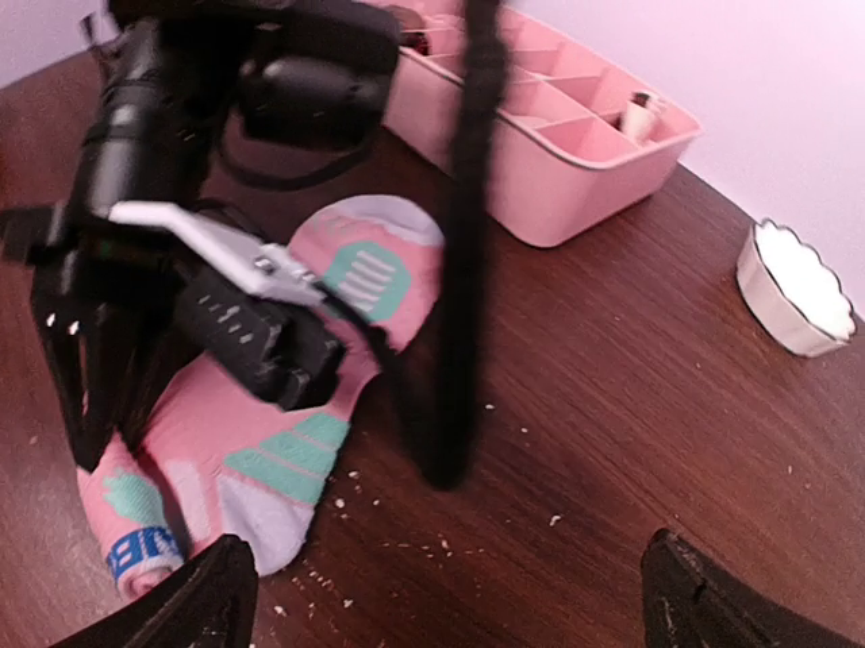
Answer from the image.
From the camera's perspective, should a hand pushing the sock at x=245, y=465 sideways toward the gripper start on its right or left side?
left

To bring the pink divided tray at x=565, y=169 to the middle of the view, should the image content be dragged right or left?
left

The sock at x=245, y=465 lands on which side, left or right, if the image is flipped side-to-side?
right

